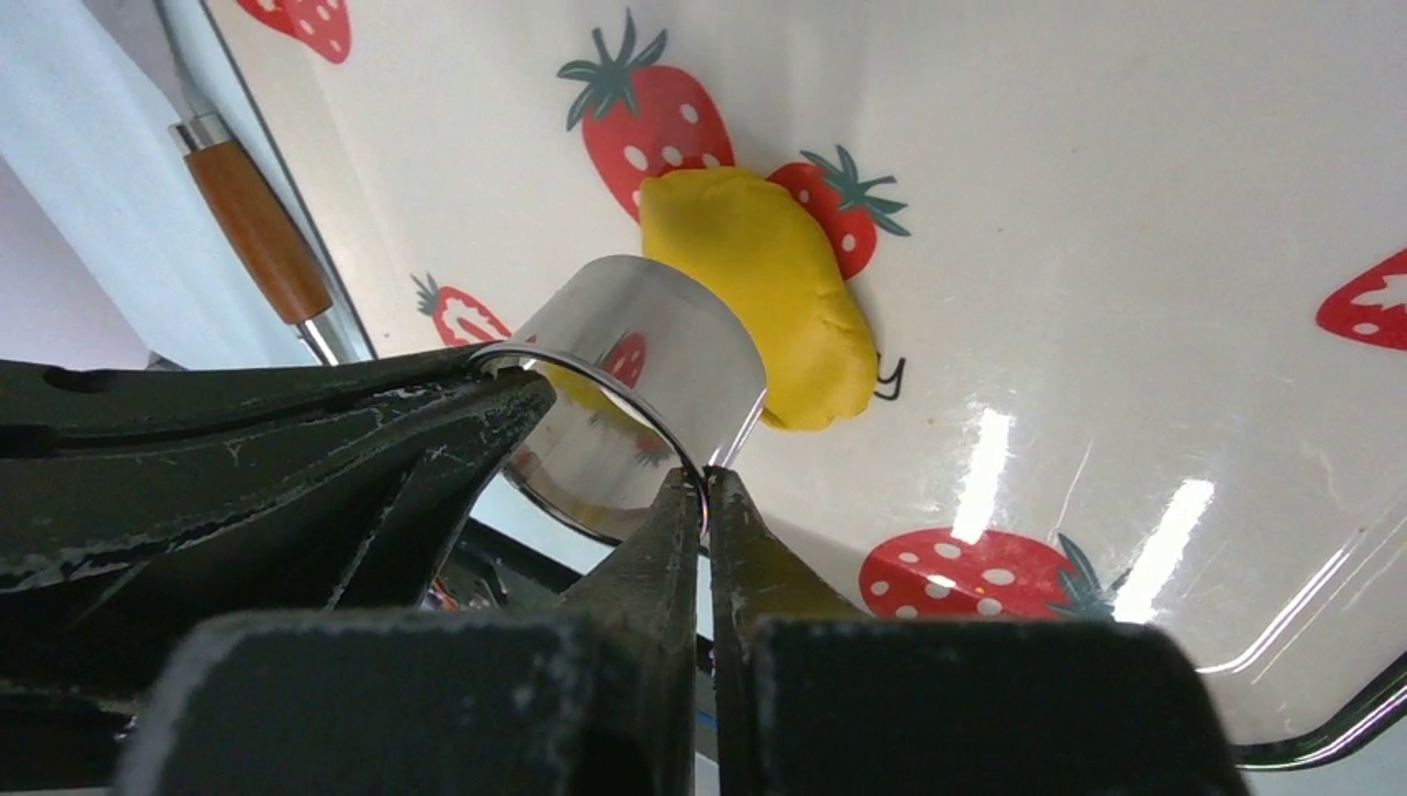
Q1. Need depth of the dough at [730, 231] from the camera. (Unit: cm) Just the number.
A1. 17.7

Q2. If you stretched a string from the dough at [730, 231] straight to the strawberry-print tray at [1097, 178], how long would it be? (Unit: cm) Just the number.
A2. 8.0

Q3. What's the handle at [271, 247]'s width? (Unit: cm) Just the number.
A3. 2.6

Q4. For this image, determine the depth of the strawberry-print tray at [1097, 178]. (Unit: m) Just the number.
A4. 0.135

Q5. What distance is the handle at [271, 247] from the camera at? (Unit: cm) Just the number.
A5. 30.3

